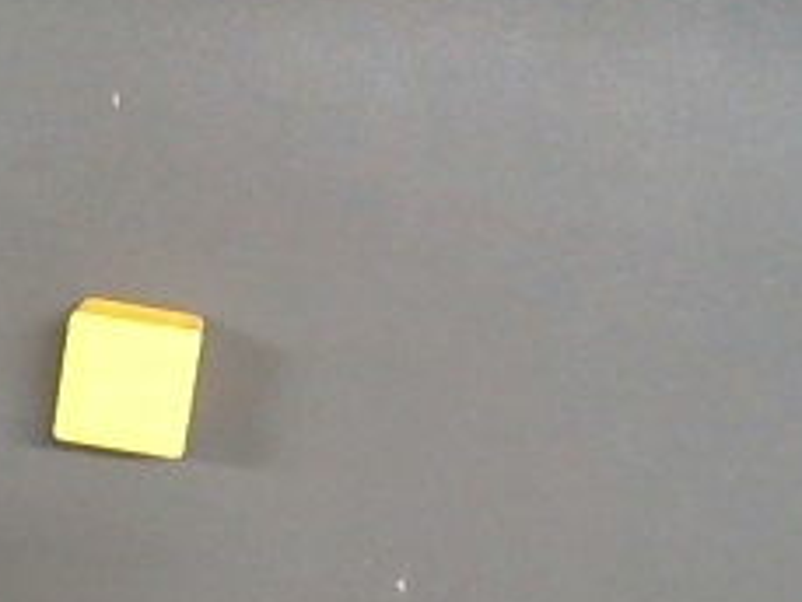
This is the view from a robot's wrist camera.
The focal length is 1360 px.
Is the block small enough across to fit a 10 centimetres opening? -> yes
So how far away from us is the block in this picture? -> 51.9 centimetres
